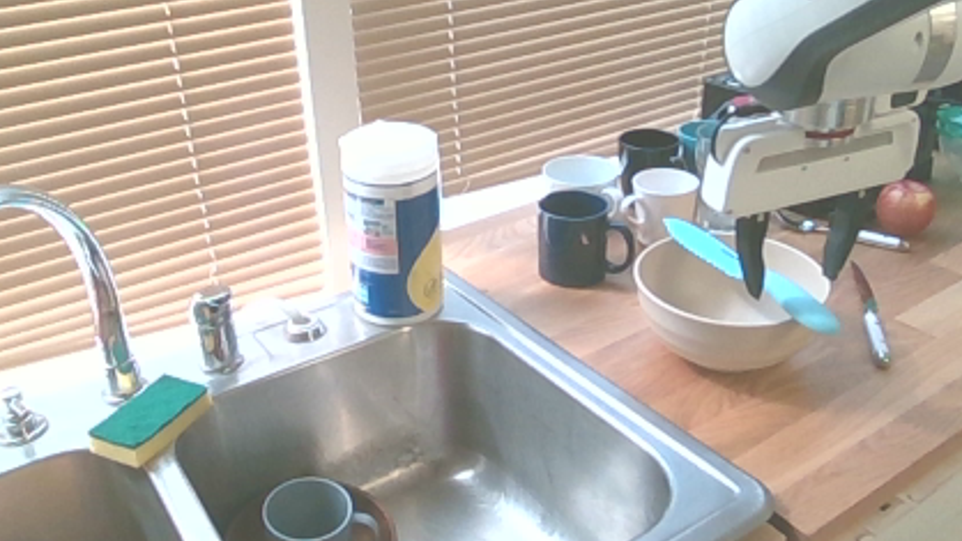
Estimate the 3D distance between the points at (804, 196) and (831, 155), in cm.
4.2
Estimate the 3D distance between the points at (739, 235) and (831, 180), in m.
0.090
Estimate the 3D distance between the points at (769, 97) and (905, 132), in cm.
24.2
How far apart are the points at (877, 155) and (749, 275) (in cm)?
15.1
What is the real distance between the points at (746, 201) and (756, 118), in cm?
7.0
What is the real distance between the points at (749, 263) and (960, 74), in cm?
24.8
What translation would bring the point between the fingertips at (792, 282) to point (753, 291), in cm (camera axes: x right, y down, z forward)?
-4.5, 0.6, -2.2
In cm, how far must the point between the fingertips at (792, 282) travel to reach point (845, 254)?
5.3
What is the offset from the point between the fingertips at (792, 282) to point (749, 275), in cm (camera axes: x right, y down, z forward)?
-5.0, -0.9, -2.5
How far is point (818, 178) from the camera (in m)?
0.790
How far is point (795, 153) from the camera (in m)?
0.775
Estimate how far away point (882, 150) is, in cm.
80.0
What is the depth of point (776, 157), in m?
0.771
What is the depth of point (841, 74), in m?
0.614
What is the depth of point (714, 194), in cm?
77.3
